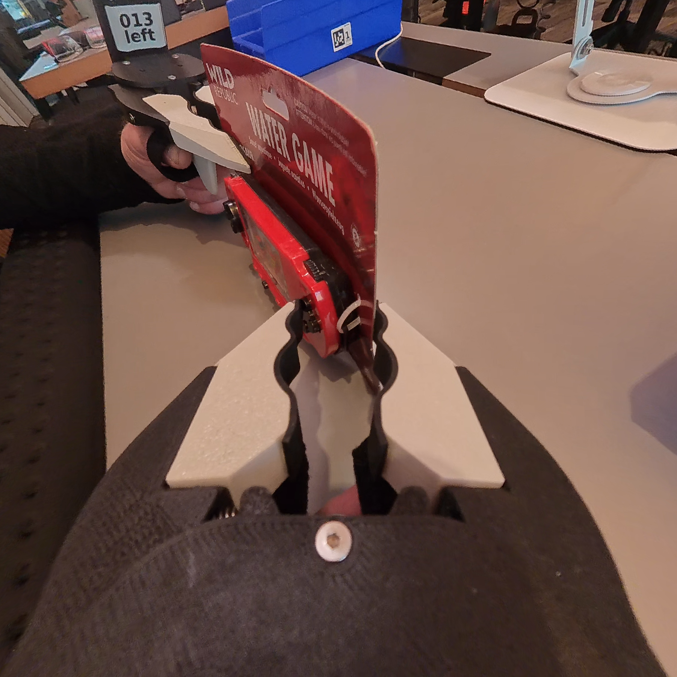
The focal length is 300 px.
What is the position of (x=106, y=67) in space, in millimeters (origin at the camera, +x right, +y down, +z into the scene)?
(-484, -563, 618)

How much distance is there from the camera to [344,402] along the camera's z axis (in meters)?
0.19

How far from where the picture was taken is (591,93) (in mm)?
318

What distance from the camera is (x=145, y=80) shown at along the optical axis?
8.99 inches

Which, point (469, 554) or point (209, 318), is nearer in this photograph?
point (469, 554)

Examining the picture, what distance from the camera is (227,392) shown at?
8.3 cm

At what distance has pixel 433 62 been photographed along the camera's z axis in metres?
0.48

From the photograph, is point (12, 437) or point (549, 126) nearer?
point (12, 437)

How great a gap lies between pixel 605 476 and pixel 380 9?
2.561 ft

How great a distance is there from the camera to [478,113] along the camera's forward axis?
0.36m

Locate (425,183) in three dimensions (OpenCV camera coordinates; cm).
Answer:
(8.8, -15.6, 30.3)

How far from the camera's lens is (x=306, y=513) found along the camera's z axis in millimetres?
162

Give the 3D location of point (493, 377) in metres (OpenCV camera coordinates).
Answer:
(0.093, 0.024, 0.182)

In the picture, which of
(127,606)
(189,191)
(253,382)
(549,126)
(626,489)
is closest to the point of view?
(127,606)

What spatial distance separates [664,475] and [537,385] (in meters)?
0.06

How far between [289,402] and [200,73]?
0.30 metres

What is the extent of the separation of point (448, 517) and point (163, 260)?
1.135 ft

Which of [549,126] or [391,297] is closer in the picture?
[391,297]

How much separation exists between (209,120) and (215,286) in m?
0.13

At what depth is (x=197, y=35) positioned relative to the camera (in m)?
0.65

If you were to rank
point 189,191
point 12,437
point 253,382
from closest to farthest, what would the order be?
point 253,382 < point 12,437 < point 189,191

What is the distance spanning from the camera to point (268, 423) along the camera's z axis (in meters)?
0.07

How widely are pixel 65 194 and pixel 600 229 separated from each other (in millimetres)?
511
